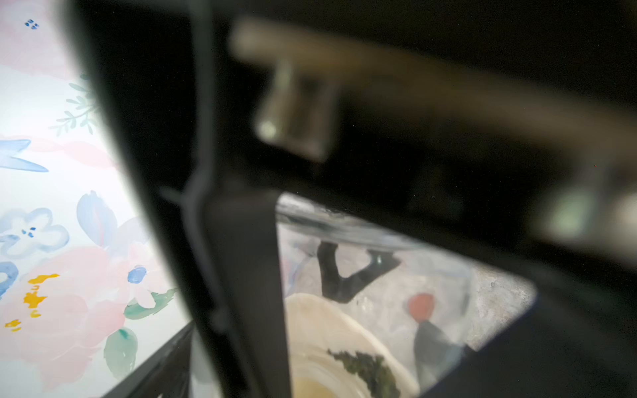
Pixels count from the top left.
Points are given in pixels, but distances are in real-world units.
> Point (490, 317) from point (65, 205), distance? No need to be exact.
The estimated distance from point (65, 205) to point (490, 317) is 72 cm.
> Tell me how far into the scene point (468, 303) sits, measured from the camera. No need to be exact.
Measured from the camera, point (468, 303) is 41 cm away.
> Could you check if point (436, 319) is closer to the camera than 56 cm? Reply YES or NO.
YES
